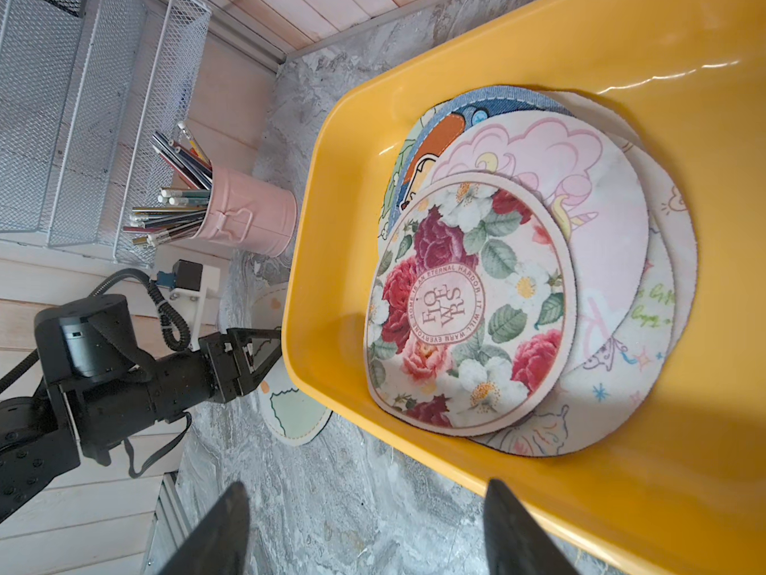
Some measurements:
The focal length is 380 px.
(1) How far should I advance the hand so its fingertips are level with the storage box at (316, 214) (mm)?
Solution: approx. 300 millimeters
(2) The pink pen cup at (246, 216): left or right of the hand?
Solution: left
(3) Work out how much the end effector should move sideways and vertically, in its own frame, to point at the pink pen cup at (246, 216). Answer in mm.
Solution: left by 157 millimeters and down by 50 millimeters
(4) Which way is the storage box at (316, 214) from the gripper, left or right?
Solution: left
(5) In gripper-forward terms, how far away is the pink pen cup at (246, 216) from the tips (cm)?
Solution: approx. 39.1 centimeters
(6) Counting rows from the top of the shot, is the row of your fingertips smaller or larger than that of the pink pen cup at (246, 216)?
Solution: larger
